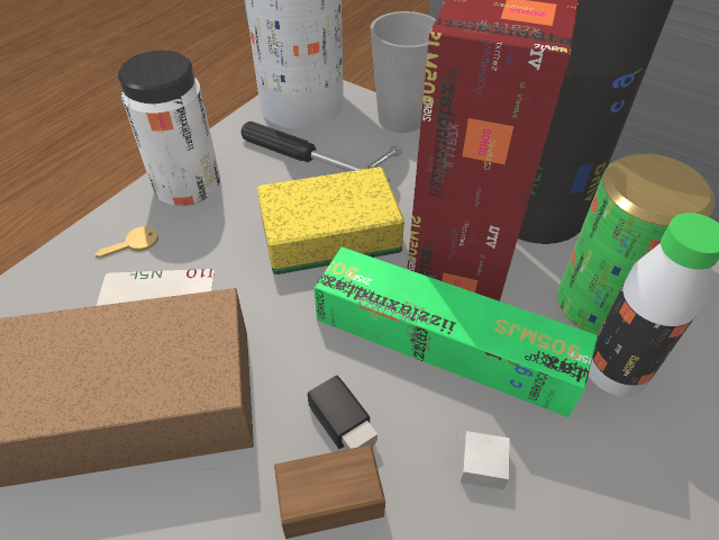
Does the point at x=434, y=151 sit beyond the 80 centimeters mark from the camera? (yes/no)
no
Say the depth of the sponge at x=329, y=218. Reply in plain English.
The sponge at x=329, y=218 sits about 47.0 centimeters away.
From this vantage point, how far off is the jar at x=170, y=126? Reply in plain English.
It's 46.5 centimeters away.
